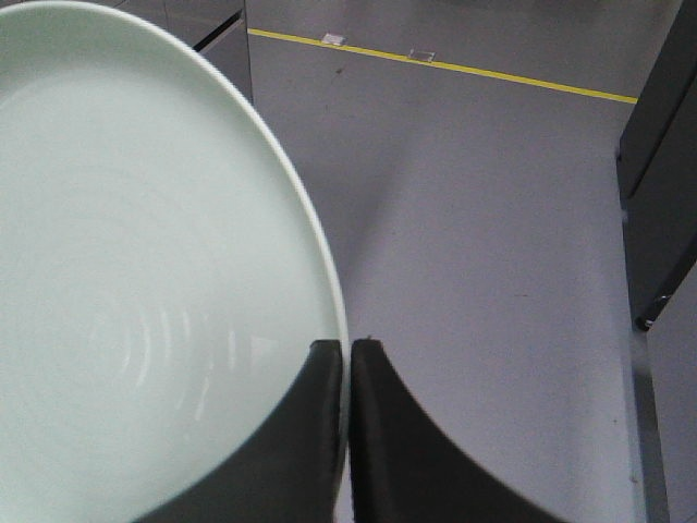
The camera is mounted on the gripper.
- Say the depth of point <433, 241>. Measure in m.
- around 1.65 m
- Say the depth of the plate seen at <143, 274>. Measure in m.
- around 0.16 m
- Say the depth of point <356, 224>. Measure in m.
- around 1.69 m
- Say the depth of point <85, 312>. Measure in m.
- around 0.16 m
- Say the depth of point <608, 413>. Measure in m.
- around 1.25 m
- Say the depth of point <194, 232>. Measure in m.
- around 0.15 m
